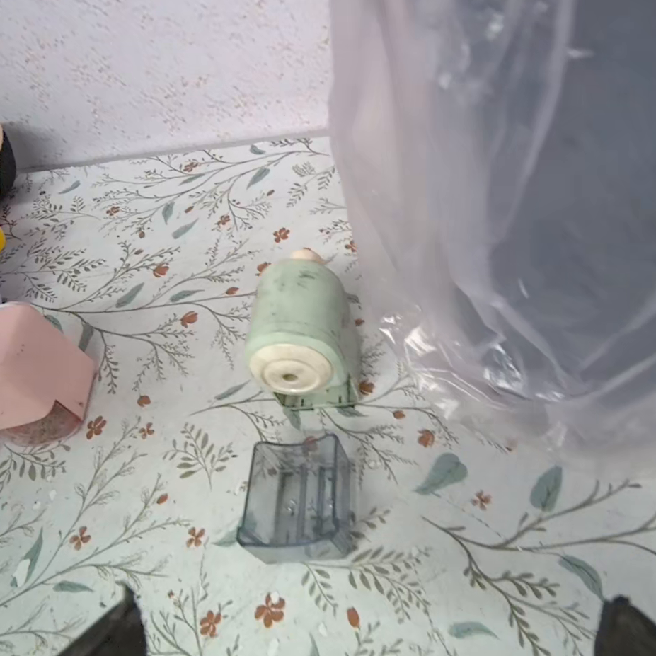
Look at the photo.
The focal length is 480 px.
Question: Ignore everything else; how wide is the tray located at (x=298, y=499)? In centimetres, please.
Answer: 7.5 centimetres

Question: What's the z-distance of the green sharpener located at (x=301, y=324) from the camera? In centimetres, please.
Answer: 26.0 centimetres

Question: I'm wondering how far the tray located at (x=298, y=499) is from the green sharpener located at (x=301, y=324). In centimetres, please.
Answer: 10.9 centimetres

